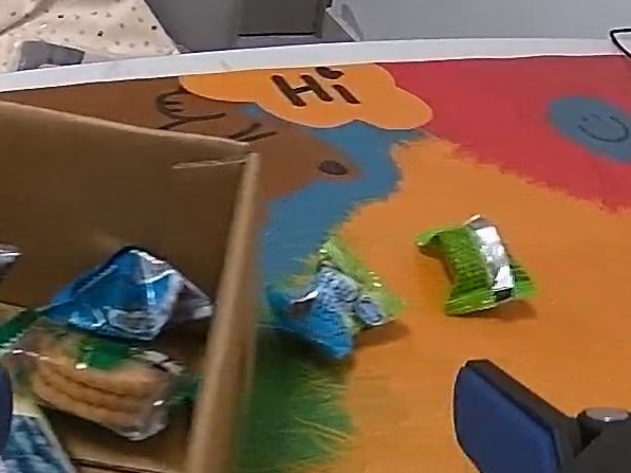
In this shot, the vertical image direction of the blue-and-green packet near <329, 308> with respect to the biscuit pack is up.
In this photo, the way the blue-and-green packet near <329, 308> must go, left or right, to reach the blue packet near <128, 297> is left.
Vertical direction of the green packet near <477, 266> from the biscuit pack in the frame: up
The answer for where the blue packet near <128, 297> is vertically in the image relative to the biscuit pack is up.
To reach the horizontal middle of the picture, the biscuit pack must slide right.
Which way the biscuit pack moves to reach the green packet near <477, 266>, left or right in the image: right.
